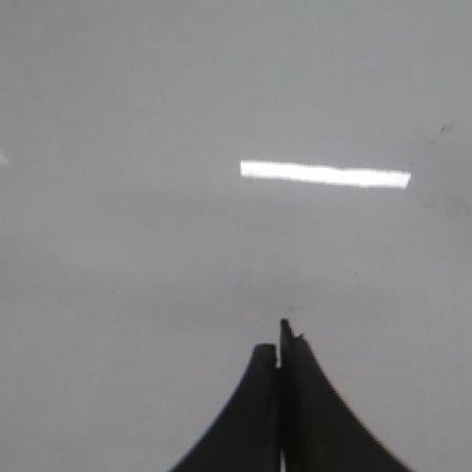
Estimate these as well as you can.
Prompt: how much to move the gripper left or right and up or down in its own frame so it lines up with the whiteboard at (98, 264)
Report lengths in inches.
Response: 5.5 to the left; 3.3 down

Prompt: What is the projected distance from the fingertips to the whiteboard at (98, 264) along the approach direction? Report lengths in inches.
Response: 10.4

